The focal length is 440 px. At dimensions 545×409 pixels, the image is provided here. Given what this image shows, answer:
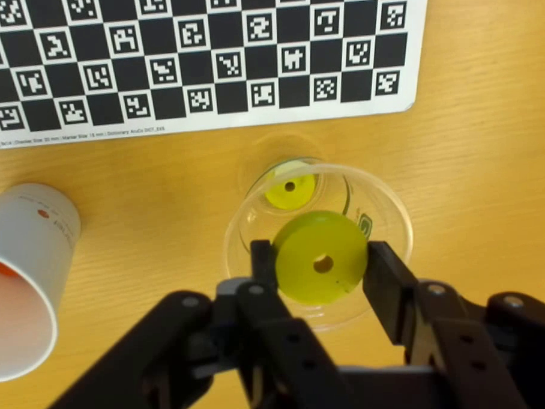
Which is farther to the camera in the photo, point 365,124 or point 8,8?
point 365,124

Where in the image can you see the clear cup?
(377,201)

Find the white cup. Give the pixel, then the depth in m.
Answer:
(35,243), 0.228 m

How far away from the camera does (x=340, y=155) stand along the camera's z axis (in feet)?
1.036

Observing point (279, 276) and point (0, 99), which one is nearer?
point (279, 276)

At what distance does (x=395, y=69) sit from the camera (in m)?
0.286

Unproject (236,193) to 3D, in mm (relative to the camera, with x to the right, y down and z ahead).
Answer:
(-27, -8, 317)

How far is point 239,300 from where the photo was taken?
0.396ft

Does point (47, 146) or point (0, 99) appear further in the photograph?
point (47, 146)

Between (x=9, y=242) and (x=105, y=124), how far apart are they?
0.324ft

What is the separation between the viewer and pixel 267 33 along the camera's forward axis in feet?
0.867

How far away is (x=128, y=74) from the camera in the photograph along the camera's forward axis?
0.866ft

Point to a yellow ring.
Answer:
[305, 236]

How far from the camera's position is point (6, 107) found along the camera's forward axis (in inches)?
10.34

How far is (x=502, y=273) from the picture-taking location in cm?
38.2

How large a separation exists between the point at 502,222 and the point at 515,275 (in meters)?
0.057

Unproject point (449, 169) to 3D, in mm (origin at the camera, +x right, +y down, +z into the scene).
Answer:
(129, -26, 332)

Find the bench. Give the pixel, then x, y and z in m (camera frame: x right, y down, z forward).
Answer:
(154, 230), at (-0.088, 0.020, 0.321)

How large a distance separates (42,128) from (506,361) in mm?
272

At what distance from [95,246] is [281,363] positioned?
26.8 centimetres

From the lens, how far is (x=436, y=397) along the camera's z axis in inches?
3.56
